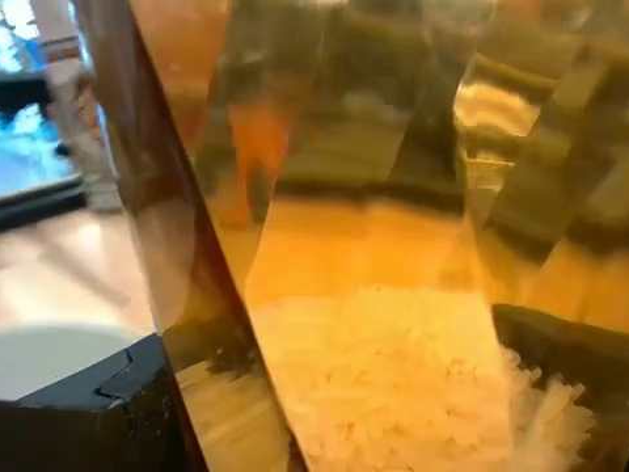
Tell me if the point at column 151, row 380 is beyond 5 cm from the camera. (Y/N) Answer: Y.
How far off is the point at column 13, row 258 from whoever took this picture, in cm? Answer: ~45.4 cm.
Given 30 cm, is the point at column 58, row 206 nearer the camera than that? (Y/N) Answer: N.
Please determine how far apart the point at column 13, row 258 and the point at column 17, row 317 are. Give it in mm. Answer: ~144 mm.
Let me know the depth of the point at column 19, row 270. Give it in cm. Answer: ~42.8 cm.
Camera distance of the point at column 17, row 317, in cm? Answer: ~34.1 cm.
